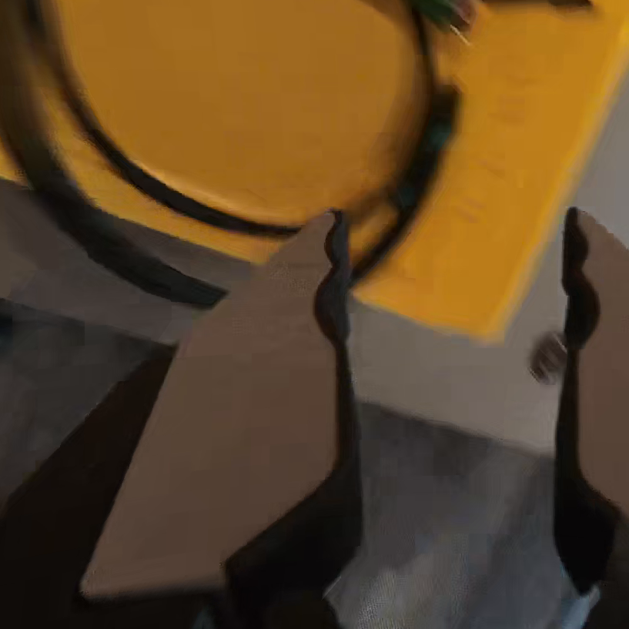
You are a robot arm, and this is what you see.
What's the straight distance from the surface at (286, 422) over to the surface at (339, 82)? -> Estimated: 24 cm.
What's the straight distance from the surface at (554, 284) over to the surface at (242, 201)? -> Estimated: 19 cm.
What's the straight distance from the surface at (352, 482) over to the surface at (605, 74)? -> Estimated: 20 cm.
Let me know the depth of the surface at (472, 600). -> Looks like 156 cm.
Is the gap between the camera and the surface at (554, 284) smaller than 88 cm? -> yes
